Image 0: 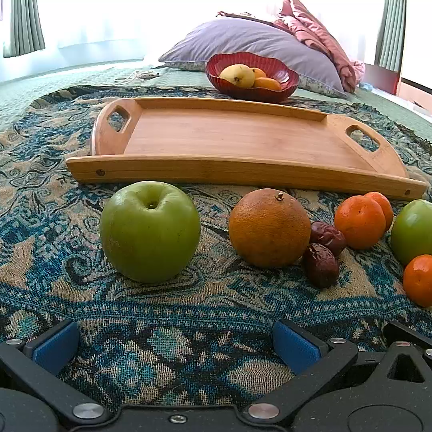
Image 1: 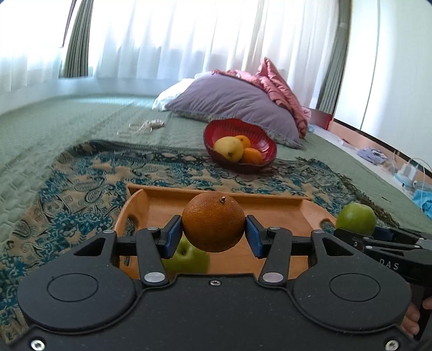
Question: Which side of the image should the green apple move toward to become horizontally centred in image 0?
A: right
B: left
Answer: A

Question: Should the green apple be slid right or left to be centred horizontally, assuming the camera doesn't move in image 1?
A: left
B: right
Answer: A

